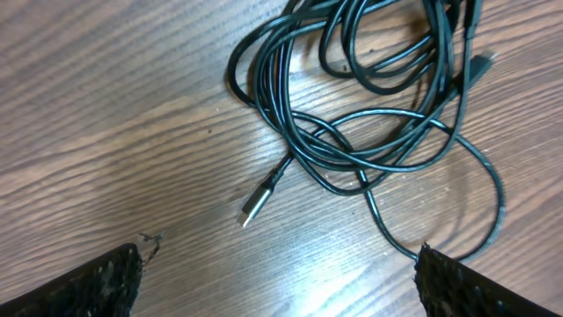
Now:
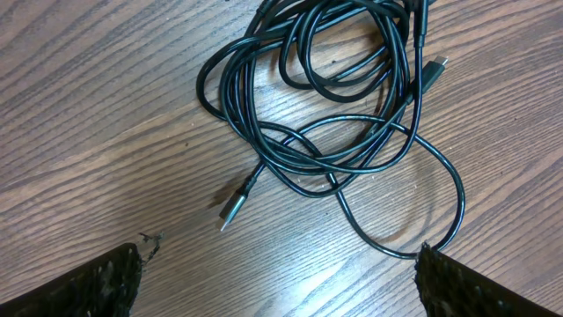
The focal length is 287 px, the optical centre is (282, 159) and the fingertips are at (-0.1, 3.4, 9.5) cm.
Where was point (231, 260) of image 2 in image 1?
[250, 258]
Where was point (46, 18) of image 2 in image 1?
out of view
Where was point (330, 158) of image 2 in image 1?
[363, 154]
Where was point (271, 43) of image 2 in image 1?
[313, 23]
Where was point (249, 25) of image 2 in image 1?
[287, 4]
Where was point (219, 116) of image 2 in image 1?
[247, 102]
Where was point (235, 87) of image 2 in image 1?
[269, 71]
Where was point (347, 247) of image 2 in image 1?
[371, 250]
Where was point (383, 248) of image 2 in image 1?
[410, 253]
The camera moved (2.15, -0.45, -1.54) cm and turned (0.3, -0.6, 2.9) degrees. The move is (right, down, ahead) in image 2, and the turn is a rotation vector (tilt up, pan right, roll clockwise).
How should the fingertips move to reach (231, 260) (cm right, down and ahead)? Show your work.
Match in image 1: (250, 258)
Lens distortion: small
Without the rotation = (250, 258) rotated by (-0.3, 0.6, -2.9) degrees = (258, 261)
Disparity in x = 258 − 231 = 27 px
Pixels from centre = 258 − 282 = -24 px
Depth = (focal length × move right − pixels from centre × move ahead) ÷ disparity = (287 × 2.15 − (-24) × (-1.54)) ÷ 27 = (617.05 − 36.96) ÷ 27 = 580.09 ÷ 27 = 21.5 cm
Right of the camera = (x − centre x) × depth ÷ focal length = (231 − 282) × 21.5 ÷ 287 = -3.8 cm
Down from the camera = (y − centre y) × depth ÷ focal length = (260 − 159) × 21.5 ÷ 287 = 7.6 cm
Offset = (right, down, depth) − fingertips = (-3.8, 7.6, 21.5) − (-0.1, 3.4, 9.5) = (-3.7, 4.2, 12.0) cm
Between the fingers? no
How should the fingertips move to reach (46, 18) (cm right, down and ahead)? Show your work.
Match in image 1: out of view, so can't triangulate
Depth ≈ 17.7 cm
Right of the camera ≈ -14.8 cm
Down from the camera ≈ -8.8 cm
Offset = (right, down, depth) − fingertips = (-14.8, -8.8, 17.7) − (-0.1, 3.4, 9.5) = (-14.7, -12.2, 8.2) cm
Between the fingers? no
